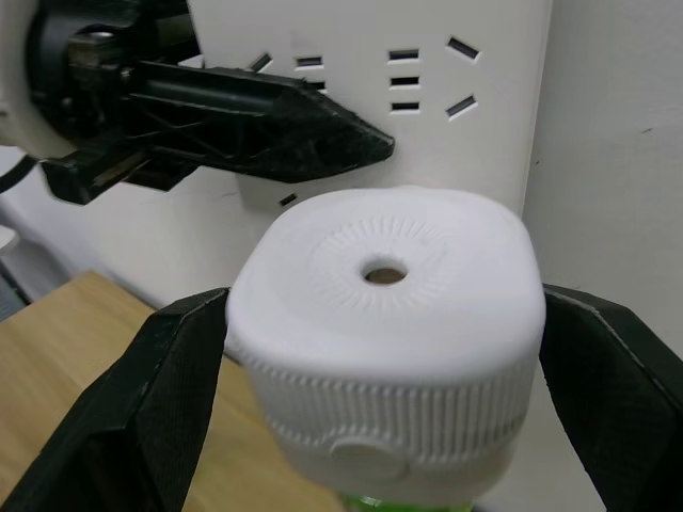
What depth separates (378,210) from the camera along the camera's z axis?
101 mm

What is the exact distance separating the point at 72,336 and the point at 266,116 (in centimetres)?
49.6

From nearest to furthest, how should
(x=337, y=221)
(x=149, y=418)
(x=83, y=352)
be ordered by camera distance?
(x=149, y=418), (x=337, y=221), (x=83, y=352)

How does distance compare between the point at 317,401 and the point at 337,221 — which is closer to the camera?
the point at 317,401

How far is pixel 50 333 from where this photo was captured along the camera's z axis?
49.8cm

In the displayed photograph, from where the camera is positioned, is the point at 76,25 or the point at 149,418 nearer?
the point at 149,418

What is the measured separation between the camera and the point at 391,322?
7.1 centimetres

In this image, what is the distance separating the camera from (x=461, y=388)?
2.51 inches

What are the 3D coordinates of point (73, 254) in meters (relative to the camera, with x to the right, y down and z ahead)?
(-0.432, -0.004, 0.666)

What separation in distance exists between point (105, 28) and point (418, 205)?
0.329ft

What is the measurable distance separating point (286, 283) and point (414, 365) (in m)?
0.033

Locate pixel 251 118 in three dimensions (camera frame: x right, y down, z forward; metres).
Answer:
(-0.024, -0.038, 0.114)

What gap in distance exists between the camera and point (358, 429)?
0.071m

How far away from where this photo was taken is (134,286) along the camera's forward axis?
561 millimetres

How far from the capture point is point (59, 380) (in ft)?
1.418

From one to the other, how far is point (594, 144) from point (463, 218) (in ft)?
0.275

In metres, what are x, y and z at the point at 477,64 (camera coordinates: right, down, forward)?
(0.036, -0.051, 0.109)

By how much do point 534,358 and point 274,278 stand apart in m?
0.051

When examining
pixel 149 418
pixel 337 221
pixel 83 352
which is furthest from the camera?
pixel 83 352

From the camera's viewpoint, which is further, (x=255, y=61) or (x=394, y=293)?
(x=255, y=61)

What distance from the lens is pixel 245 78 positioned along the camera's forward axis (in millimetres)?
114

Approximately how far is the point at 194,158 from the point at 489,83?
88 mm

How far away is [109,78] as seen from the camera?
0.385 feet
